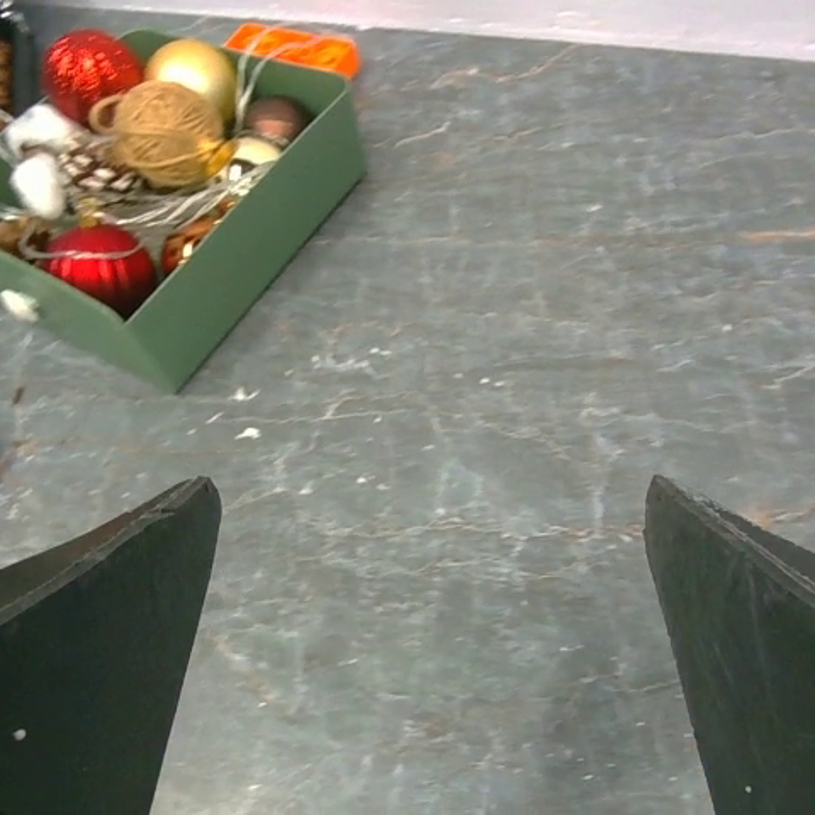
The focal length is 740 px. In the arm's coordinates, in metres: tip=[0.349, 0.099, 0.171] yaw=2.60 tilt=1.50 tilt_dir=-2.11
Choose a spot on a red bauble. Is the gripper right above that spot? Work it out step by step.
Red bauble: at (92, 68)
Going straight down, the gripper lands at: (485, 696)
Offset right in the image ≈ -0.204 m
Offset up in the image ≈ 0.327 m
Image right, in the arm's axes = (cos(yaw), sin(yaw)) = (cos(2.60), sin(2.60)) = (-0.857, 0.516)
Image up, in the arm's axes = (-sin(yaw), cos(yaw)) = (-0.516, -0.857)
Move = offset right × image right + offset up × image up = -0.204 × (-0.857, 0.516) + 0.327 × (-0.516, -0.857) = (0.006, -0.386) m
Target = tip + move = (0.349, 0.099) + (0.006, -0.386) = (0.355, -0.287) m
Length of the move = √(0.006² + (-0.386)²) = 0.386 m
Lined up (within 0.02 m)? 0.386 ≥ 0.02, so no
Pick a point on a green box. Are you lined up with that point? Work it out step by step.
Green box: at (157, 343)
Going straight down, the gripper lands at: (485, 696)
Offset right in the image ≈ -0.147 m
Offset up in the image ≈ 0.155 m
Image right, in the arm's axes = (cos(yaw), sin(yaw)) = (cos(2.60), sin(2.60)) = (-0.857, 0.516)
Image up, in the arm's axes = (-sin(yaw), cos(yaw)) = (-0.516, -0.857)
Move = offset right × image right + offset up × image up = -0.147 × (-0.857, 0.516) + 0.155 × (-0.516, -0.857) = (0.046, -0.209) m
Target = tip + move = (0.349, 0.099) + (0.046, -0.209) = (0.395, -0.110) m
Length of the move = √(0.046² + (-0.209)²) = 0.214 m
Lined up (within 0.02 m)? 0.214 ≥ 0.02, so no
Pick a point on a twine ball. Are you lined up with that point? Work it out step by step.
Twine ball: at (162, 119)
Going straight down, the gripper lands at: (485, 696)
Offset right in the image ≈ -0.152 m
Offset up in the image ≈ 0.275 m
Image right, in the arm's axes = (cos(yaw), sin(yaw)) = (cos(2.60), sin(2.60)) = (-0.857, 0.516)
Image up, in the arm's axes = (-sin(yaw), cos(yaw)) = (-0.516, -0.857)
Move = offset right × image right + offset up × image up = -0.152 × (-0.857, 0.516) + 0.275 × (-0.516, -0.857) = (-0.012, -0.314) m
Target = tip + move = (0.349, 0.099) + (-0.012, -0.314) = (0.337, -0.215) m
Length of the move = √((-0.012)² + (-0.314)²) = 0.314 m
Lined up (within 0.02 m)? 0.314 ≥ 0.02, so no
